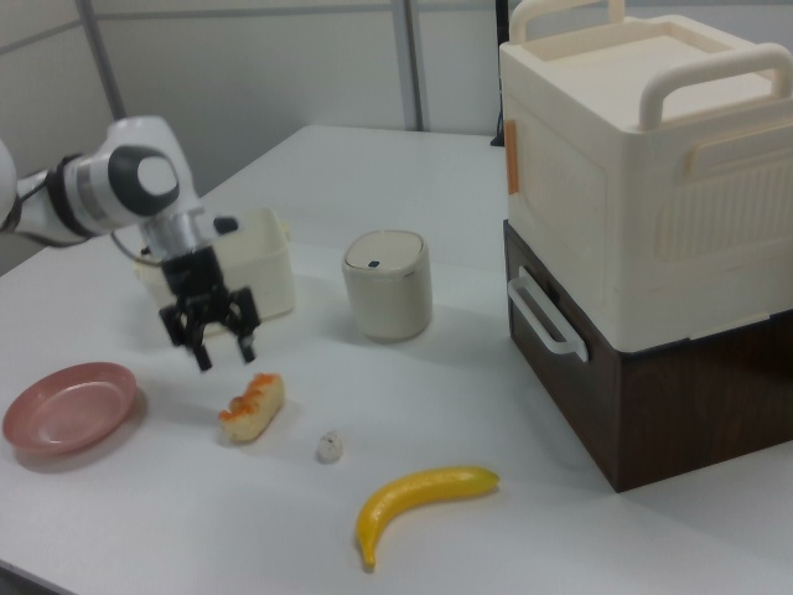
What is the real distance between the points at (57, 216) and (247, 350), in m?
0.293
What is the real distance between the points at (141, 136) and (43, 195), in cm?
13.5
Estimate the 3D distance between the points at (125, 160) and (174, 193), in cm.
8.3
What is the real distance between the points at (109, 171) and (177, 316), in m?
0.257
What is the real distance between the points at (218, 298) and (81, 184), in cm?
22.9
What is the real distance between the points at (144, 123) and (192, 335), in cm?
28.9
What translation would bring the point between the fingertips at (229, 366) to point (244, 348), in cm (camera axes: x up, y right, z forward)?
2.6, 2.6, -2.8
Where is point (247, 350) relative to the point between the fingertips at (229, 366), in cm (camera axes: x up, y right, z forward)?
2.5, 3.0, -2.8
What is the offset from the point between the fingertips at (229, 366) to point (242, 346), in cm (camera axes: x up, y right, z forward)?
3.0, 2.4, -3.2
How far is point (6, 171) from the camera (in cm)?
69.1
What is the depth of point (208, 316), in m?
1.025
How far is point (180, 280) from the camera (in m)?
0.991
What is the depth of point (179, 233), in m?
0.971
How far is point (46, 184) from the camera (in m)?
0.893
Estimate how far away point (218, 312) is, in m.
1.014
